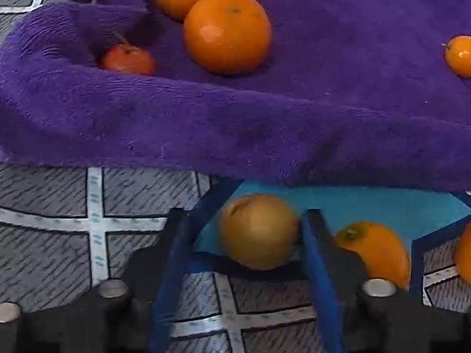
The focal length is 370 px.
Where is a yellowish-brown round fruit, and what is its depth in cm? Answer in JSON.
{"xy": [259, 230], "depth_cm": 10.9}
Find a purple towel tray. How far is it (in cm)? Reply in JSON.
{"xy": [309, 129], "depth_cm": 12.9}
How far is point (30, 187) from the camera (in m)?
0.12
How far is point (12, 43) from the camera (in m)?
0.11
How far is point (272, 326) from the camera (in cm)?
10.9
